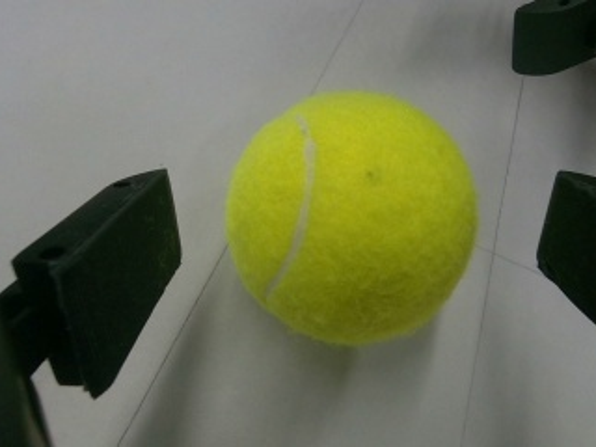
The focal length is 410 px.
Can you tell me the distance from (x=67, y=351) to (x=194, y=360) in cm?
5.8

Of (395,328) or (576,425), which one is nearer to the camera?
(395,328)

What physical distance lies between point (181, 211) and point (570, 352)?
146 millimetres

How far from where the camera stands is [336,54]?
0.188 metres

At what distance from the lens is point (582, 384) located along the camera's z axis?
132 millimetres

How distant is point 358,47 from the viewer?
0.631 ft

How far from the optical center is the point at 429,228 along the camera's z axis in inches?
3.22

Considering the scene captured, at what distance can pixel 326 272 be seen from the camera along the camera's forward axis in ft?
0.270

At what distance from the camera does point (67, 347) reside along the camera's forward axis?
6.5cm

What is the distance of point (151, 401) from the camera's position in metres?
0.114

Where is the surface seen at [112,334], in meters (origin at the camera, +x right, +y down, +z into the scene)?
(-0.032, 0.019, 0.073)

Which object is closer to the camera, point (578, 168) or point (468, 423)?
point (468, 423)

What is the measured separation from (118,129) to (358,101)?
0.325 feet

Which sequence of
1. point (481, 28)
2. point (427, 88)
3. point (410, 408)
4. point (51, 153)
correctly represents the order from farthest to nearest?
1. point (481, 28)
2. point (427, 88)
3. point (51, 153)
4. point (410, 408)

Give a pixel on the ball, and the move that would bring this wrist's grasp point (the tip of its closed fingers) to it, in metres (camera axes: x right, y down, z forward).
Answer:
(352, 216), offset (-0.003, 0.003, -0.028)

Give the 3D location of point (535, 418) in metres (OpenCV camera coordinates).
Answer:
(0.077, 0.064, 0.124)

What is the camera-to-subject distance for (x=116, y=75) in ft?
0.534
